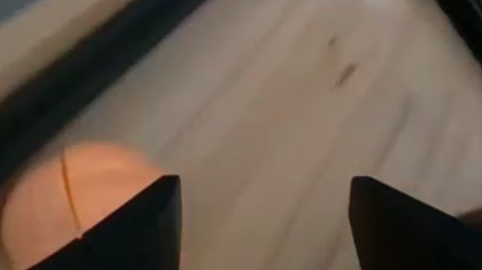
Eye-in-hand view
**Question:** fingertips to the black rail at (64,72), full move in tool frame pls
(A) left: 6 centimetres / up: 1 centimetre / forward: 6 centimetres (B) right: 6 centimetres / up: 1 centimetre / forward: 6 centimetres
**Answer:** (A) left: 6 centimetres / up: 1 centimetre / forward: 6 centimetres

